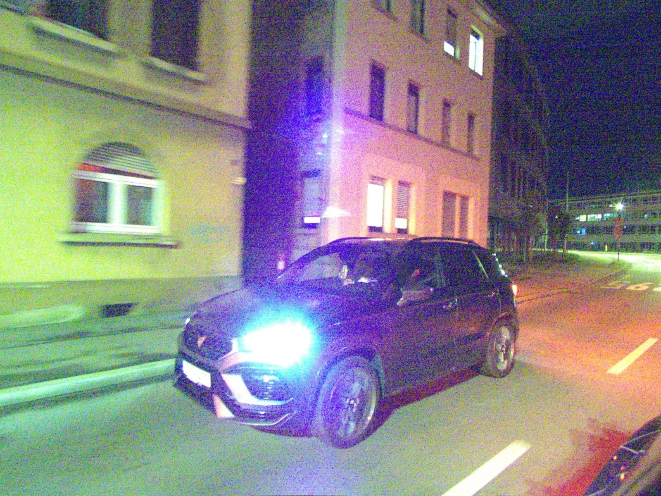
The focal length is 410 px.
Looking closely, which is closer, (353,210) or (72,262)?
(72,262)

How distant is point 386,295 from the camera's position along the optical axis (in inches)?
191

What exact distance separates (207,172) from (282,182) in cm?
451

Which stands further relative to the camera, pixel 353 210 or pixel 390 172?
pixel 390 172

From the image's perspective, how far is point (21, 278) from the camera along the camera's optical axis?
5882 mm

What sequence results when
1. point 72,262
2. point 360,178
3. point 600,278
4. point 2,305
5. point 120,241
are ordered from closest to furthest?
point 2,305, point 72,262, point 120,241, point 360,178, point 600,278

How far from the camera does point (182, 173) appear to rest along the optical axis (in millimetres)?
7667

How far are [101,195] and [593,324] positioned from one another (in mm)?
9551

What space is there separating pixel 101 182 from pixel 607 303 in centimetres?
1248

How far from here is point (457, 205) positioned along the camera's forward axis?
15.8m

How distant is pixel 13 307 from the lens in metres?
5.78

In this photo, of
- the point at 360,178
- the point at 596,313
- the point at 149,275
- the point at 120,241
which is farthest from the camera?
the point at 360,178

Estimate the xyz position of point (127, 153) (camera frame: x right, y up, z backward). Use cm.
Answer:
(-365, 164, -714)

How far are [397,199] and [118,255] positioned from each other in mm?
8220

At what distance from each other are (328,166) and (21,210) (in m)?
7.02

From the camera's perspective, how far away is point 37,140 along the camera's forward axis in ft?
19.5

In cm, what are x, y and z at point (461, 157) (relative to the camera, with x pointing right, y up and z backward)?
(477, 319, -1533)

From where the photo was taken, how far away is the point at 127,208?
749cm

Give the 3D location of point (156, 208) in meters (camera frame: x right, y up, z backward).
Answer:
(-3.33, 0.73, -7.63)

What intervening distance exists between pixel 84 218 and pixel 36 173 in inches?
47.5

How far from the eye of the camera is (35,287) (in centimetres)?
599

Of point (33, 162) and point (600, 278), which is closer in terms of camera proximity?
point (33, 162)

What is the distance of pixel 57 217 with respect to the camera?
20.3 ft
